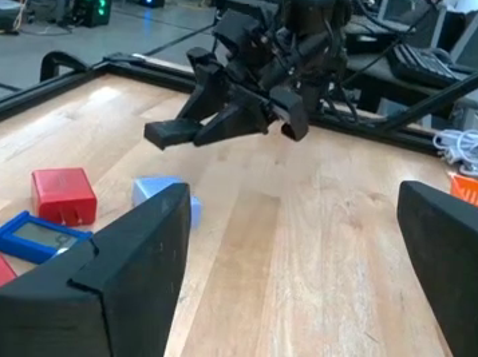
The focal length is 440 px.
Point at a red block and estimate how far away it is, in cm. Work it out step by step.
Position in the image: (63, 194)
Opposite edges: (32, 197), (95, 197)
Size in pixels = 95 - 32 = 63 px
Actual size: about 5.0 cm
Depth = focal length * actual size / size in pixels = 440 * 5.0 / 63 = 34.9 cm
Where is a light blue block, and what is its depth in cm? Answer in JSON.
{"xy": [149, 182], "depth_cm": 41.4}
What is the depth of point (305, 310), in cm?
33.8
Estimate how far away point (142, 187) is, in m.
0.41
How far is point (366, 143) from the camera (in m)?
0.73
